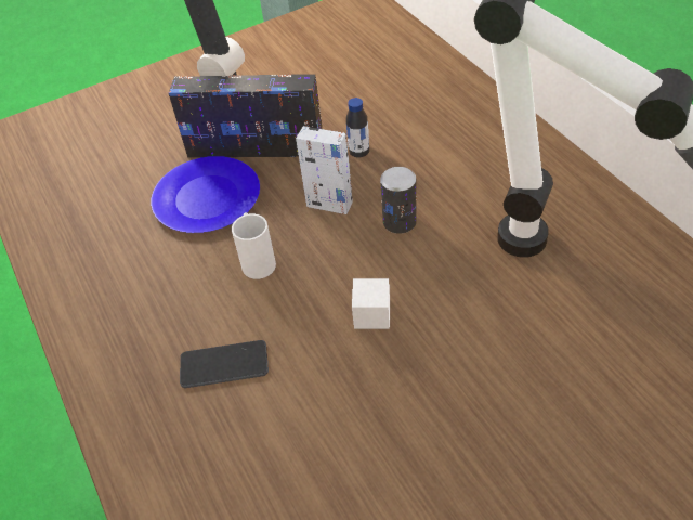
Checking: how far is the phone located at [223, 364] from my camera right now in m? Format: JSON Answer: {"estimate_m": 1.33}
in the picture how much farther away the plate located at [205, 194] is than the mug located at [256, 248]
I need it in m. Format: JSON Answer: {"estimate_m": 0.22}
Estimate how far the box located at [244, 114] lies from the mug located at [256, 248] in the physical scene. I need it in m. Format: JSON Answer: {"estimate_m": 0.35}
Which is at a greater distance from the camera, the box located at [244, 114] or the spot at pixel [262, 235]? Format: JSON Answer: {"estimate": "box located at [244, 114]"}
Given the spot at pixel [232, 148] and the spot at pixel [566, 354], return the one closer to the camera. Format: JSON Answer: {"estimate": "spot at pixel [566, 354]"}
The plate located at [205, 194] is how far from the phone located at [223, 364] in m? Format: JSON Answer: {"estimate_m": 0.44}
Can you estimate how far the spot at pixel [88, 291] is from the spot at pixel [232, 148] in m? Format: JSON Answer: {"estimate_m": 0.44}
